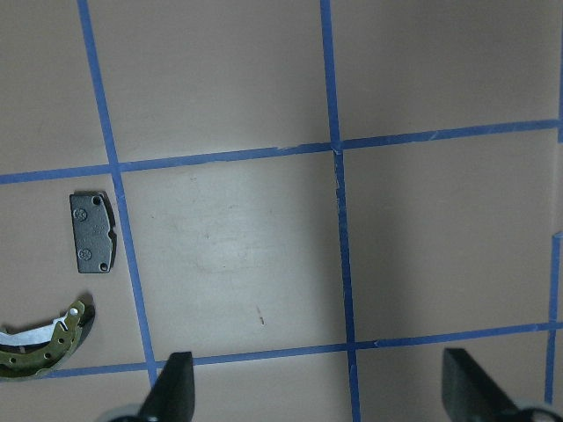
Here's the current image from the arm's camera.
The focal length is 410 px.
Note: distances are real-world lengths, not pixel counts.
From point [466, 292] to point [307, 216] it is 0.207 metres.
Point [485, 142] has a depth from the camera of 0.438 metres.
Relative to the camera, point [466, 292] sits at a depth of 0.474 metres.
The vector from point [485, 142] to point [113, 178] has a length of 0.403 metres.
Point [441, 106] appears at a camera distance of 0.430 metres.
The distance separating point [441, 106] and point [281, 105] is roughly 0.169 metres.
